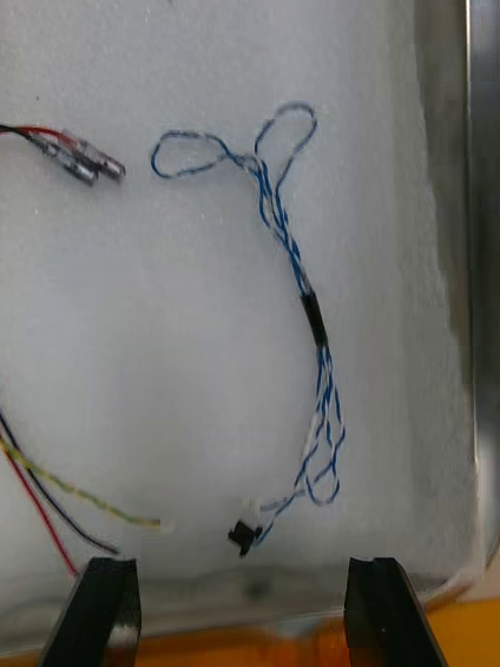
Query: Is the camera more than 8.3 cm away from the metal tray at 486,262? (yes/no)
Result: yes
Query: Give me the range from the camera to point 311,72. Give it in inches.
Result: 5.9 in
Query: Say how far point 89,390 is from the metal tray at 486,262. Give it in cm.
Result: 14.2 cm
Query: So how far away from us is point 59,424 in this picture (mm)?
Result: 175 mm
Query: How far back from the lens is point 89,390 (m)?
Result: 0.172 m
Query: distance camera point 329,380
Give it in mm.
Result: 175 mm
